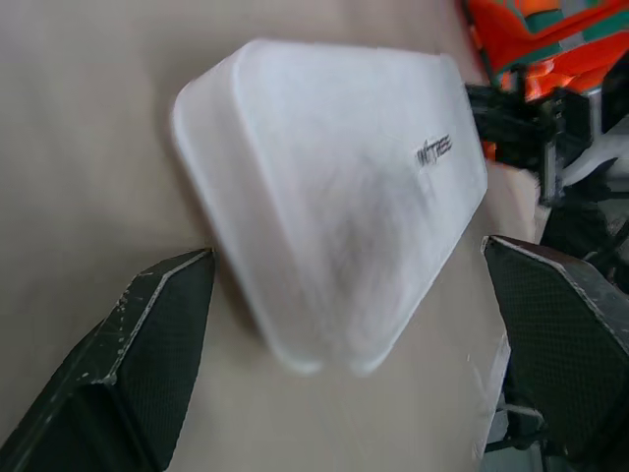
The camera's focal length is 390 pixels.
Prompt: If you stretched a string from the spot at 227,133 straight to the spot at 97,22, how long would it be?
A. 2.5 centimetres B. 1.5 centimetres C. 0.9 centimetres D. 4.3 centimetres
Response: D

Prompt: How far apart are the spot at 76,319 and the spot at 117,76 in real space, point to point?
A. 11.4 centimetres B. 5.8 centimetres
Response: B

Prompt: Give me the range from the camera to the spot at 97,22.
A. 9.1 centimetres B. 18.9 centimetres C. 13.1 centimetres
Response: A

